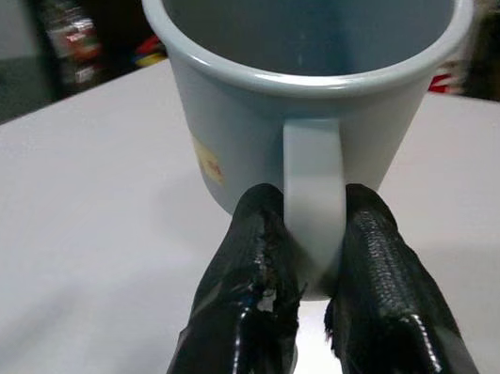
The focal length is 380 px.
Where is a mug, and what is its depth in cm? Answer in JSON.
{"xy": [306, 51], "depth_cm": 16.2}
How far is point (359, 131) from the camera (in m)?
0.091
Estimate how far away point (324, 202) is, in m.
0.074
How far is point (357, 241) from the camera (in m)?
0.068
